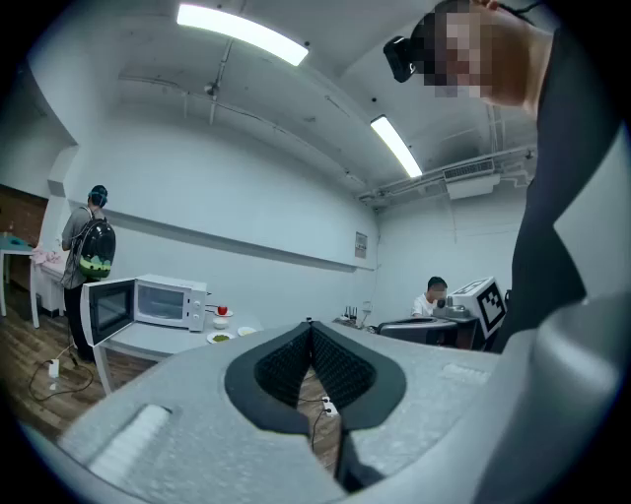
Tell me the distance from the viewpoint to the surface at x=371, y=202. In feet, please. Tell me briefly. -> Somewhere near 11.0 feet.
distance from camera to the surface at x=219, y=329? In feet, please. Tell me briefly. -> 2.6 feet, roughly.
which of the surface at x=365, y=342 and the surface at x=370, y=215 does the camera see from farther away
Tell me briefly. -> The surface at x=370, y=215 is more distant.
How much depth separates the surface at x=383, y=125 from the surface at x=419, y=129? In feet, please. Tell me briefly. -> That's about 0.8 feet.
I'd like the distance from the camera to the surface at x=378, y=340. In feet, please. Tell me briefly. -> Its depth is about 0.2 feet.
Next, the distance between the surface at x=419, y=129 and the surface at x=378, y=340. In feet, please. Tell me briefly. -> Somewhere around 9.0 feet.
The surface at x=370, y=215 is how far from the surface at x=219, y=329? In feet, please. Tell me briefly. -> Estimated: 12.0 feet.
